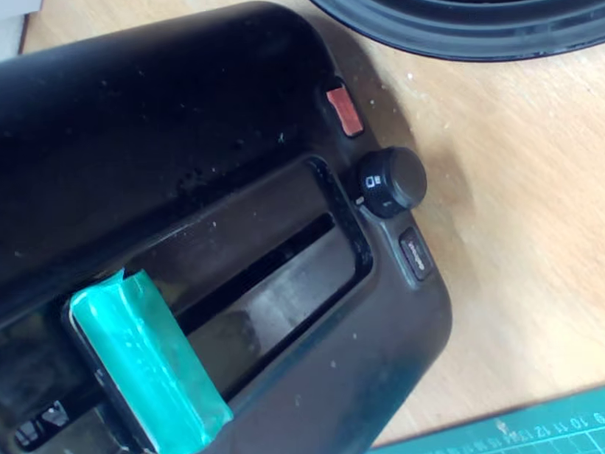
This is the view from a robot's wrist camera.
Can you measure the dark button at pixel <415, 253> to the red button at pixel <343, 110>? Reply in plain English.
=> That's roughly 9.2 centimetres.
Say how far the mat at pixel <587, 444> is from the toaster at pixel <72, 127>. Reply in plain English.
=> About 36.8 centimetres.
How much distance separates the camera from pixel <306, 110>? Reply in plain English.
=> Roughly 28.9 centimetres from the viewpoint.
What's the additional depth of the dark button at pixel <415, 253> compared with the toaster at pixel <72, 127>? Reply in plain English.
=> by 10.8 centimetres
How far apart, point to point, are pixel <249, 63> and the black dial at pixel <393, 182>? Reply in plain English.
=> Estimated: 9.4 centimetres.
From this vantage point, how far off is pixel <249, 63>? Reply in plain English.
=> That's 27.5 centimetres.
From the camera, how far is the mat at pixel <587, 444>? Reply in plain English.
=> The depth is 36.2 centimetres.
At what distance from the camera does pixel <43, 83> appear? Reply in plain English.
=> Maybe 21.2 centimetres.
